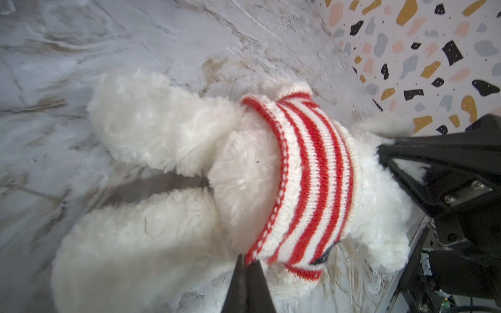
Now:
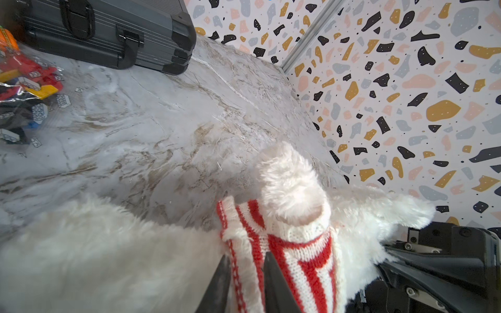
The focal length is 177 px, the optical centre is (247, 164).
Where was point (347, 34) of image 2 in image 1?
out of view
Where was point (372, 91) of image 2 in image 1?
[439, 6]
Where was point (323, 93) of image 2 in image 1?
[364, 22]
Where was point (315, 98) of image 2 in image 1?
[353, 32]
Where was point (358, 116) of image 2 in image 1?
[414, 46]
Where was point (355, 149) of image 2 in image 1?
[405, 92]
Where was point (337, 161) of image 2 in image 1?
[381, 110]
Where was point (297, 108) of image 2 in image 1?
[330, 46]
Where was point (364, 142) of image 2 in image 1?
[421, 82]
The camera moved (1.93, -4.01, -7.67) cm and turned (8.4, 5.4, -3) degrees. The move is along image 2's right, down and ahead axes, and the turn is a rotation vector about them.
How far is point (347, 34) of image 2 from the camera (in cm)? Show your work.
In image 1: out of view, so can't triangulate
Depth ≈ 64.8 cm
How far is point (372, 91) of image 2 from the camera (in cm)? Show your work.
In image 1: (439, 6)
Lens distortion: small, but non-square pixels can throw off triangulation
Depth ≈ 61.8 cm
